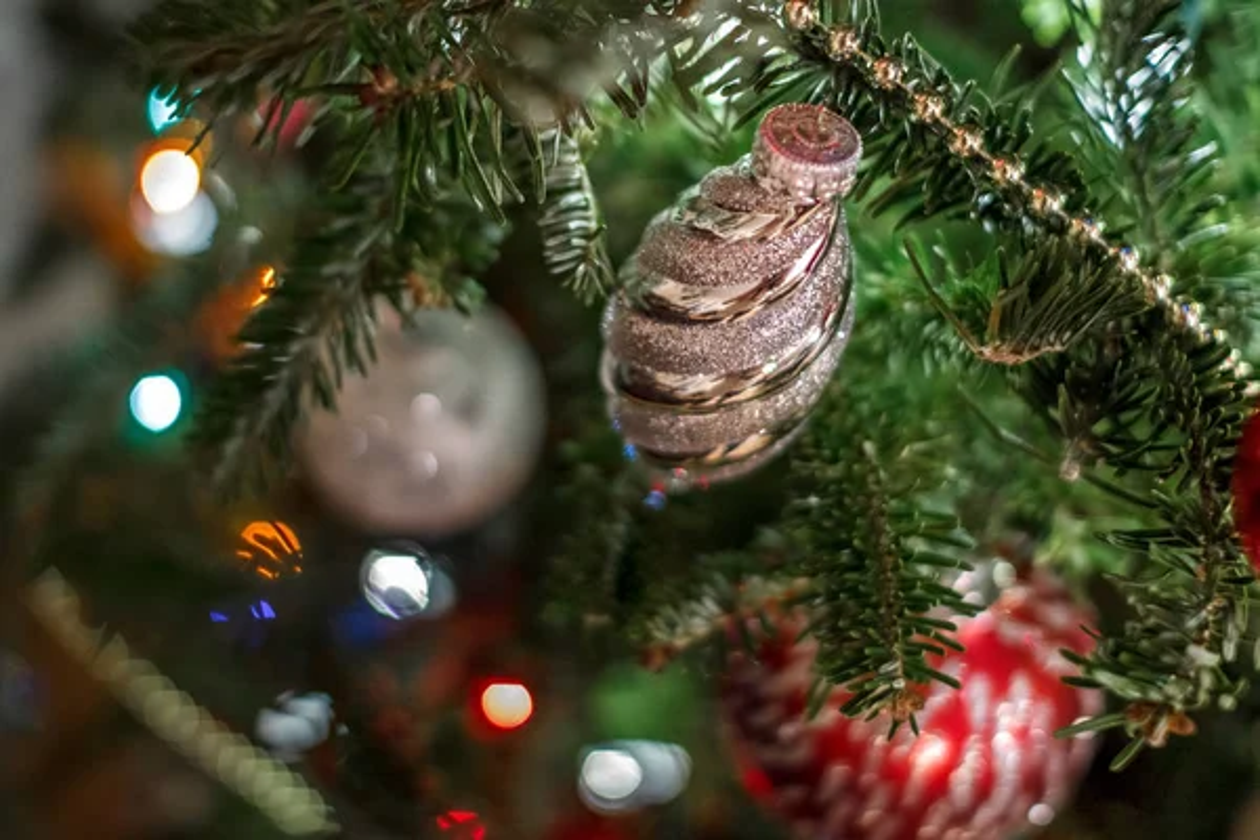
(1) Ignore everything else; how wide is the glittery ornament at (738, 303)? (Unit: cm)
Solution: 5.3
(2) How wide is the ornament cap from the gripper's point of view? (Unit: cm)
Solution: 2.1
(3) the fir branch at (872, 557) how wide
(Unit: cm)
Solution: 4.3
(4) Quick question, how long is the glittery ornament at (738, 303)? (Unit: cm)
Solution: 8.9
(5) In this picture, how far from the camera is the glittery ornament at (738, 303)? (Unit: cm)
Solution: 33.7
